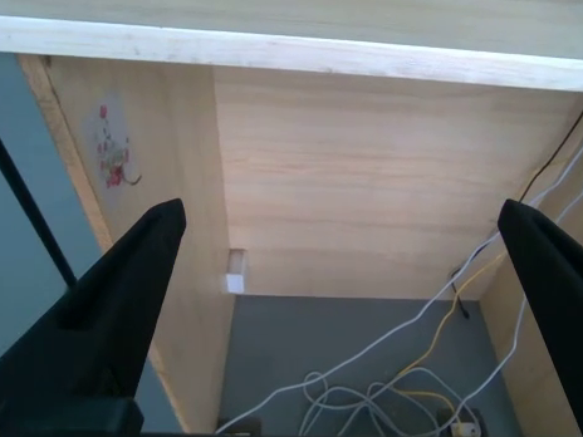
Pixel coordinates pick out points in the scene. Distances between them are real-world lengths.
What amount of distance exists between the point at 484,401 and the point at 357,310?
1.261 feet

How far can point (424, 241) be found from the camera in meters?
1.024

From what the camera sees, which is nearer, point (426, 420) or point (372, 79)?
point (372, 79)

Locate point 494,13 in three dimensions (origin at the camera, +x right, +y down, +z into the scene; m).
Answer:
(0.119, -0.120, 0.242)

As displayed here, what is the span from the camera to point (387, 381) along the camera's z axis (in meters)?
1.035

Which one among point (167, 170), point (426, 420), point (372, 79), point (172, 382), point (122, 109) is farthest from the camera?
point (426, 420)

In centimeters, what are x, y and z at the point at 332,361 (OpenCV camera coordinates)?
(10.7, 36.6, 106.7)

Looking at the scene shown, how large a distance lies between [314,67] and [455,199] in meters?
0.799

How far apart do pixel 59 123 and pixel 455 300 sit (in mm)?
1133

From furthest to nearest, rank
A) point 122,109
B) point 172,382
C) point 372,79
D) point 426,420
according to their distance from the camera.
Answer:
1. point 426,420
2. point 372,79
3. point 172,382
4. point 122,109

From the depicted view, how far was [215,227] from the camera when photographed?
0.814m

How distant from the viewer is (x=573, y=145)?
797 mm

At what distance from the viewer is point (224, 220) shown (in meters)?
0.917

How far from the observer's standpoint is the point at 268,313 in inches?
45.14

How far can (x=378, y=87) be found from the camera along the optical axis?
74.6cm

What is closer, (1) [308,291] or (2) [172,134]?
(2) [172,134]

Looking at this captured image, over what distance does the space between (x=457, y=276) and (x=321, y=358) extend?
0.426 metres

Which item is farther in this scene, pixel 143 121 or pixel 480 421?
pixel 480 421

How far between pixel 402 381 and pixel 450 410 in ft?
0.420

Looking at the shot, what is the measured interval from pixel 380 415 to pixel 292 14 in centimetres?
97.3

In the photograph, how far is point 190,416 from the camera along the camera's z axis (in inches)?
26.34

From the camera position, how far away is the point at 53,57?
0.258 meters

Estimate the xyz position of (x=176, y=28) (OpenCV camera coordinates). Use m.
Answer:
(-0.053, -0.089, 0.203)
